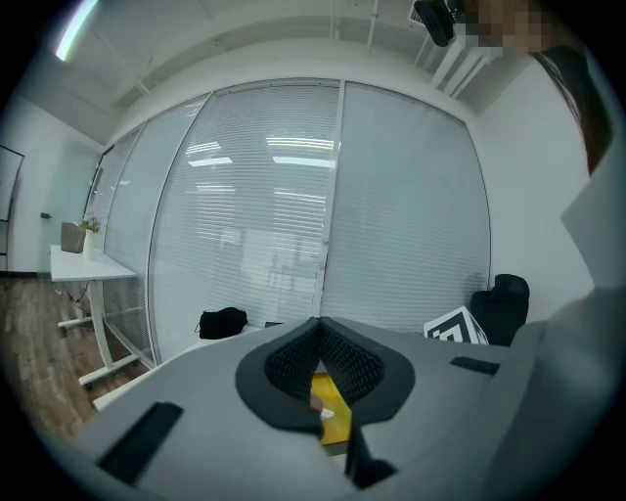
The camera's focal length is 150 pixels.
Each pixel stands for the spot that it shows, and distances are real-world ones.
How far is it from point (269, 252) over to point (313, 204)? Answer: About 29 cm.
Quick one: point (276, 198) or point (213, 315), which is farther out from the camera? Answer: Point (276, 198).
Distance of point (269, 252) from the lens? Answer: About 63 cm.
Depth to point (353, 257), please. Answer: About 62 cm.
Please estimate how far point (424, 226) lies from point (437, 292). Answer: About 34 cm.
What's the range from the camera to point (437, 292)? Answer: About 60 cm.
